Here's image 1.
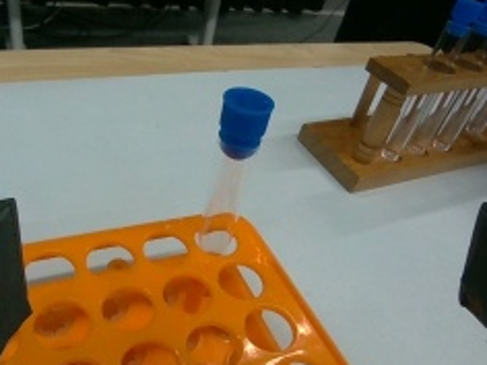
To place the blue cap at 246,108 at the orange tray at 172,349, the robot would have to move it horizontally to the left in the image.
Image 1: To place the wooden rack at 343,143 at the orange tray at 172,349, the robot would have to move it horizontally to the left in the image.
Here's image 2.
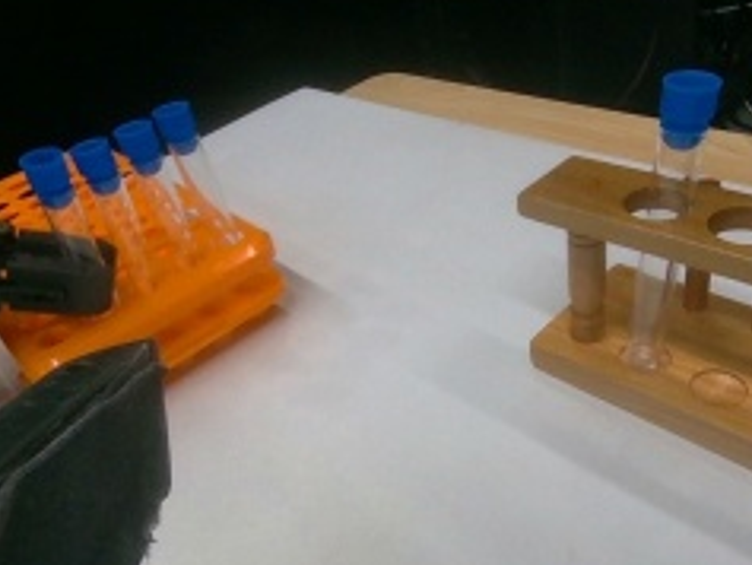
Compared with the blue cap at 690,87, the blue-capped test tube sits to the left in the photo.
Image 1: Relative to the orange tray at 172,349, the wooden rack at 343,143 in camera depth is farther.
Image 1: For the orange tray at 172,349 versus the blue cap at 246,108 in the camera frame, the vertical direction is down.
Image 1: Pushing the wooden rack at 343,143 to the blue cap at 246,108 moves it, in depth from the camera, closer
